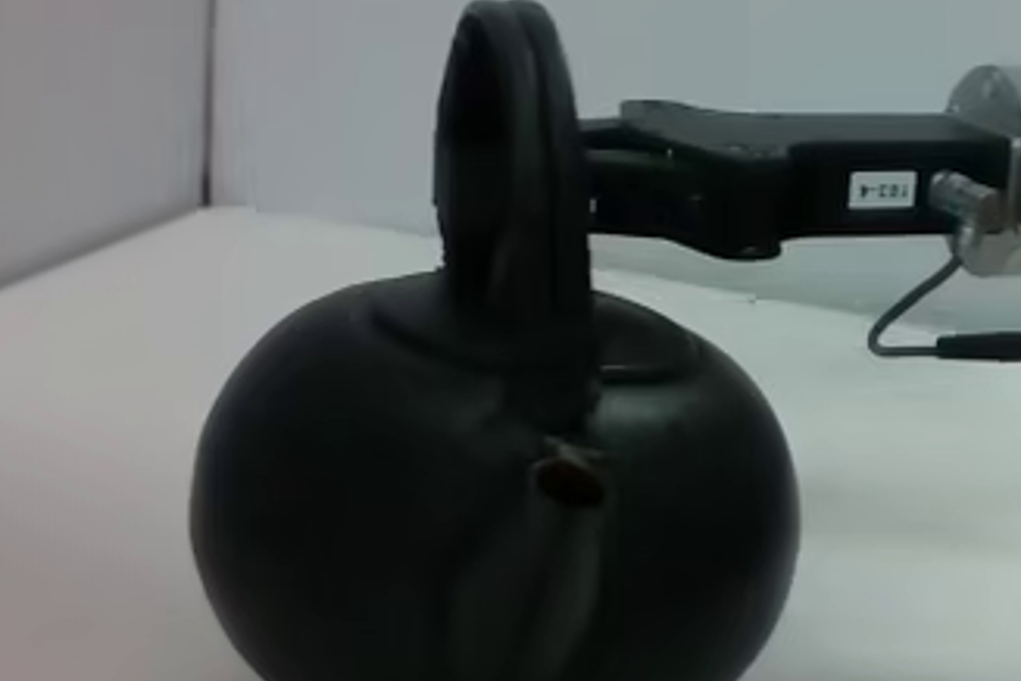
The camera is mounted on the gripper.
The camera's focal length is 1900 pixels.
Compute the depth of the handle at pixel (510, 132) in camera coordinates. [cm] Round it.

Roughly 36 centimetres.

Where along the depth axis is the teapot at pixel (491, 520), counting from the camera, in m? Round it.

Its depth is about 0.35 metres.

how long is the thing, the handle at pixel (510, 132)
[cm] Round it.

7 centimetres end to end.

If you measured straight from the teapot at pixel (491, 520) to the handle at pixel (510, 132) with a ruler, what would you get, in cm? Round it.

It's about 7 centimetres.

